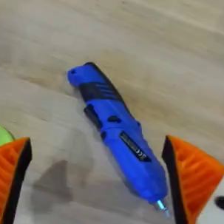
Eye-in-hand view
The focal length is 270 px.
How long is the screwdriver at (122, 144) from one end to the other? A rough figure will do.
Approx. 220 mm
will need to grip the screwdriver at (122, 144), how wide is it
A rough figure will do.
Approx. 53 mm
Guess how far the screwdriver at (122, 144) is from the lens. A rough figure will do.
Approx. 337 mm
